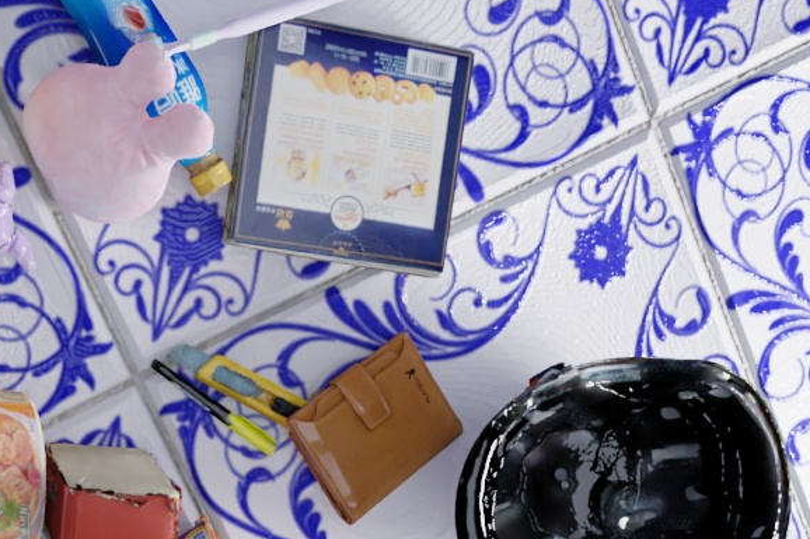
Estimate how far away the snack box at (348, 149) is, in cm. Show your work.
Edge pixels: (365, 30), (330, 260)
True size parallel to the image plane ≈ 18.5 cm
Size in pixels = √((365 - 330)² + (260 - 30)²) = 233 px
Focal length ≈ 1290 px
Depth = focal length · true size / size in pixels = 1290 · 18.5 / 233 = 102.4 cm
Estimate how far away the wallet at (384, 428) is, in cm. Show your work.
Edge pixels: (309, 470), (438, 385)
True size parallel to the image plane ≈ 12.6 cm
Size in pixels = √((438 - 309)² + (470 - 385)²) = 154 px
Depth = focal length · true size / size in pixels = 1290 · 12.6 / 154 = 105.5 cm
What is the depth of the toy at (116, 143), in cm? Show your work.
Edge pixels: (58, 203), (205, 112)
True size parallel to the image plane ≈ 12.6 cm
Size in pixels = √((205 - 58)² + (203 - 112)²) = 173 px
Depth = focal length · true size / size in pixels = 1290 · 12.6 / 173 = 94.0 cm
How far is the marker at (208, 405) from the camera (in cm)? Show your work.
Edge pixels: (150, 364), (275, 450)
True size parallel to the image plane ≈ 12.1 cm
Size in pixels = √((275 - 150)² + (450 - 364)²) = 152 px
Depth = focal length · true size / size in pixels = 1290 · 12.1 / 152 = 102.7 cm
